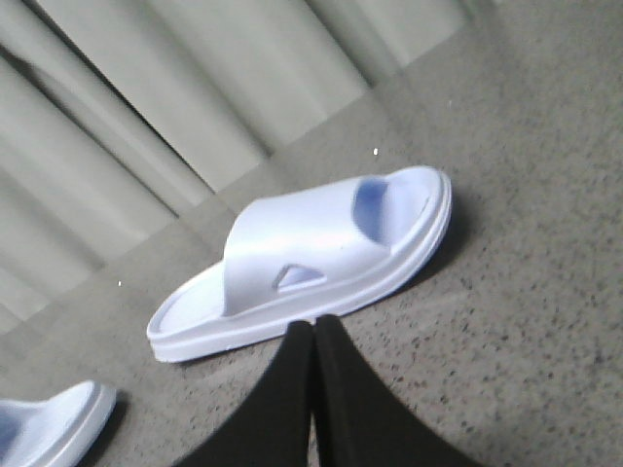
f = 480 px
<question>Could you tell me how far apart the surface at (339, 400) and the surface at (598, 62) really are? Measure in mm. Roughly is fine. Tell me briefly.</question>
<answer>Roughly 310 millimetres.</answer>
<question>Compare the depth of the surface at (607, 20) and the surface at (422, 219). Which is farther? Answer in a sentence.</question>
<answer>The surface at (607, 20), it's more distant.</answer>
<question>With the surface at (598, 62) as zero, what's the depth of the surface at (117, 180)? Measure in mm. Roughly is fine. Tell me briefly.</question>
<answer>Roughly 390 millimetres.</answer>
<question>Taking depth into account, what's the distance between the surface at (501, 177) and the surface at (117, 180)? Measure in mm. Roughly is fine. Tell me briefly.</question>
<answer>Just about 575 millimetres.</answer>
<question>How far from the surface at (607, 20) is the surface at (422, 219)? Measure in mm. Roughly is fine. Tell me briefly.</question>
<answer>About 233 millimetres, straight-line.</answer>
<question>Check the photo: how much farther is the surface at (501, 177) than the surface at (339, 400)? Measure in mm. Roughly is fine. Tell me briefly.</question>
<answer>By about 191 millimetres.</answer>
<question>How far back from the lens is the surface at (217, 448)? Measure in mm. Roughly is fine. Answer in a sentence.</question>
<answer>The depth is 65 millimetres.</answer>
